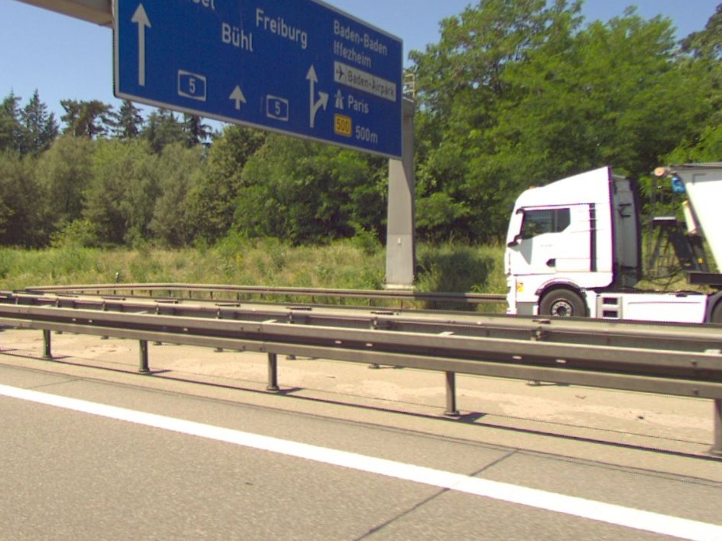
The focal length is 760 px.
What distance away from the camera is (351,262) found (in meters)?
33.5

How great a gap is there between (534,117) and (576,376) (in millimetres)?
39372

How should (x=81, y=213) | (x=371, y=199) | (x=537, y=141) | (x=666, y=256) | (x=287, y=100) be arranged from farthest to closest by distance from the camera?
(x=81, y=213) > (x=371, y=199) > (x=537, y=141) > (x=287, y=100) > (x=666, y=256)

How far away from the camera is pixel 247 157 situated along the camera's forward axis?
170 feet

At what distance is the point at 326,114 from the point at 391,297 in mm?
7489

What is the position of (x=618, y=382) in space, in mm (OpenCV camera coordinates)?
(1785, 767, 5852)

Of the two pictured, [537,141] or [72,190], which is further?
[72,190]

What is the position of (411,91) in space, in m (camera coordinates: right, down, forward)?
(1.90, -6.95, 30.81)

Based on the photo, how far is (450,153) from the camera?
123 ft

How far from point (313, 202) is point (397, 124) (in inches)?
537

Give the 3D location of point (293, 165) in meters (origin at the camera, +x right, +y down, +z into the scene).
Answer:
(-3.92, -5.86, 43.45)

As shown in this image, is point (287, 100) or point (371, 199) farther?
point (371, 199)

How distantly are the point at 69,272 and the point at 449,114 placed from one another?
76.0 feet

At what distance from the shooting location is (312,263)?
34.8 m

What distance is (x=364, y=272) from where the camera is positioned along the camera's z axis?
102 feet

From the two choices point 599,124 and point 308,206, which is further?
point 308,206

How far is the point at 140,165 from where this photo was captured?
7065 centimetres

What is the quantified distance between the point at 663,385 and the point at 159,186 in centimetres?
7061

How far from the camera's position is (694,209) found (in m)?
18.1

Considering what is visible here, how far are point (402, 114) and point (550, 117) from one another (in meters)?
10.6

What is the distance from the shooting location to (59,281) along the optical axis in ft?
137

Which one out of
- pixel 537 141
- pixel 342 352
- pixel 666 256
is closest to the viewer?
pixel 342 352

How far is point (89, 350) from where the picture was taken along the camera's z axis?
36.4ft
